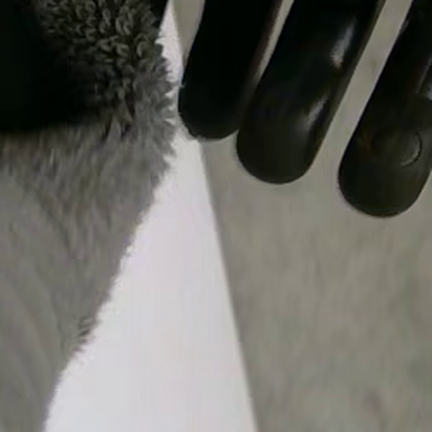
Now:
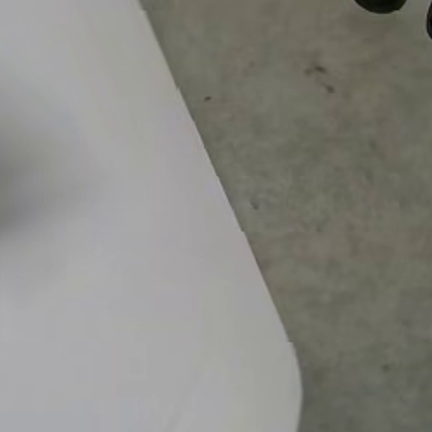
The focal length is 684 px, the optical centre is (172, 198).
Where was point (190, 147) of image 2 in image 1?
out of view
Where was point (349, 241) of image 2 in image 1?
out of view
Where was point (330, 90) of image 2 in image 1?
[383, 426]
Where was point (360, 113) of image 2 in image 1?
out of view
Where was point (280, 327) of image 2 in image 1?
out of view
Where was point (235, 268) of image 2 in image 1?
out of view
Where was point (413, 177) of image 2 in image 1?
out of view
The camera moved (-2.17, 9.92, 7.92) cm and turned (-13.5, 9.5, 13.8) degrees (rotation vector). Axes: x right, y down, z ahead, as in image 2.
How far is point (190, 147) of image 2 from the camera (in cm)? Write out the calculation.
In image 1: out of view, so can't triangulate
Depth by eye ~ 53.0 cm
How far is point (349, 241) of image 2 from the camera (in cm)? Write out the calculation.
In image 1: out of view, so can't triangulate
Depth by eye ~ 55.7 cm
